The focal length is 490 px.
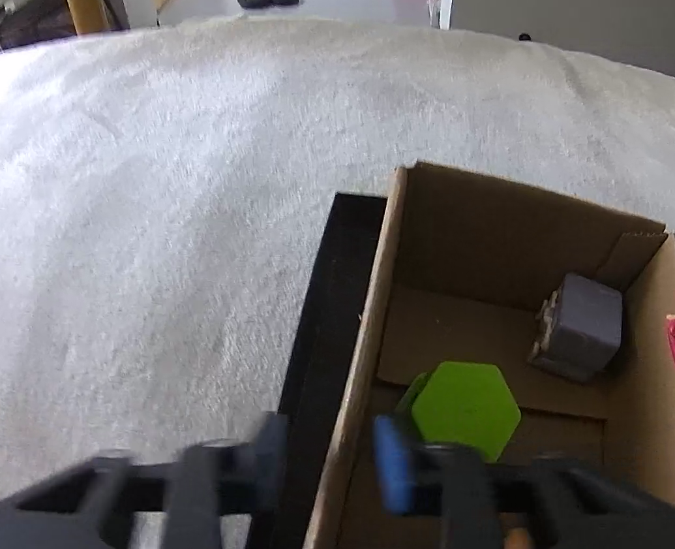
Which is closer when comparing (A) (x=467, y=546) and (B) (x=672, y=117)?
(A) (x=467, y=546)

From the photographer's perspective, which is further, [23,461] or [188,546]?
[23,461]

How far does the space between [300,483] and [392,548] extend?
0.06 meters

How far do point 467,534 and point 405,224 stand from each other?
207 millimetres

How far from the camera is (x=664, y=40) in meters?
1.25

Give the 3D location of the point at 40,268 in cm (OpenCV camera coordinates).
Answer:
(-23.3, -0.8, 33.0)

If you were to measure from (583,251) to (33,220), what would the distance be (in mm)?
425

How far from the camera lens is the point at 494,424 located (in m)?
0.20

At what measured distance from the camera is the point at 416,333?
27.7 cm

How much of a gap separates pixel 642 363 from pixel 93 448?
308mm

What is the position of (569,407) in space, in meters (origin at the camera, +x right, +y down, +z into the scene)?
(0.132, 0.073, 0.246)

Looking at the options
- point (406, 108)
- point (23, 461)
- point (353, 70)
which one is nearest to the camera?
point (23, 461)

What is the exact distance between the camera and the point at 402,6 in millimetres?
1813

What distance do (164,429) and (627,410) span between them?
0.837ft

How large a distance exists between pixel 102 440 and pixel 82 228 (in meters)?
0.19

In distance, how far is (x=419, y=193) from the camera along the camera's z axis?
24.1 centimetres

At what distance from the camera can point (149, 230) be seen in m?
0.35

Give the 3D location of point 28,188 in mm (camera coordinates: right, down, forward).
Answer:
(-302, -89, 401)

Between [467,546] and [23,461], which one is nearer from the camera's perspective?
[467,546]

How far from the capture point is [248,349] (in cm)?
28.4

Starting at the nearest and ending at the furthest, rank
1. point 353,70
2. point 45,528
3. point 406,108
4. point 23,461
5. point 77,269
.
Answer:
point 45,528, point 23,461, point 77,269, point 406,108, point 353,70

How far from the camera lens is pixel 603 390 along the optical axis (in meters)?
0.25

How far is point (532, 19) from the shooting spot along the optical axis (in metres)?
1.35
